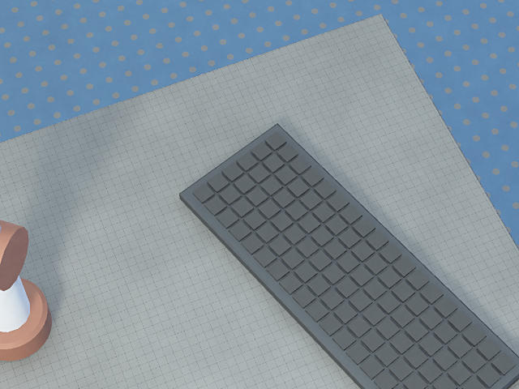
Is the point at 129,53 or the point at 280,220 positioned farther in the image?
the point at 129,53

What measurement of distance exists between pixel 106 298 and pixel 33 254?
89 millimetres

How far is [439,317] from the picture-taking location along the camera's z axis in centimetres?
121.4

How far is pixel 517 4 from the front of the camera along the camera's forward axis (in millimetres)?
2381

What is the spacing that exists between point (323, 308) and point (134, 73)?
1.175m

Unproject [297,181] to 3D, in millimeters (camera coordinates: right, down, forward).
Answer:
(38, -13, 1292)

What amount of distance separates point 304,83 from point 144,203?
0.721ft

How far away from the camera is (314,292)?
1.231 metres

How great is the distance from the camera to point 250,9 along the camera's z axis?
2.383m

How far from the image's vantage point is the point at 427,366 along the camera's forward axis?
1.189 meters

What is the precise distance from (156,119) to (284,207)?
178 mm

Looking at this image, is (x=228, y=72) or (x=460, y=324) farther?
(x=228, y=72)

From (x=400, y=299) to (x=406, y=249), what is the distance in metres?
0.056

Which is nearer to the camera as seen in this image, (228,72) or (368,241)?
(368,241)

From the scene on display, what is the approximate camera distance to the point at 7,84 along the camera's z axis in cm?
230.3

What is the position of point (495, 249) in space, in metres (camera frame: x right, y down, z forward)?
(0.233, 0.054, 1.269)

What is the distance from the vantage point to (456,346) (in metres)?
1.198

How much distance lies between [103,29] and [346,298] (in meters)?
1.260

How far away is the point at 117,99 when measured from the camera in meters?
2.284

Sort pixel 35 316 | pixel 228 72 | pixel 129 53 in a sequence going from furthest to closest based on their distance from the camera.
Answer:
pixel 129 53, pixel 228 72, pixel 35 316

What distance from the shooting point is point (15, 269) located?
3.614 feet

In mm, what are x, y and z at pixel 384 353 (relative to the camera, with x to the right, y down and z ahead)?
(116, 148, 1196)

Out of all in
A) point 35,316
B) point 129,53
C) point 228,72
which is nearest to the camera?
point 35,316
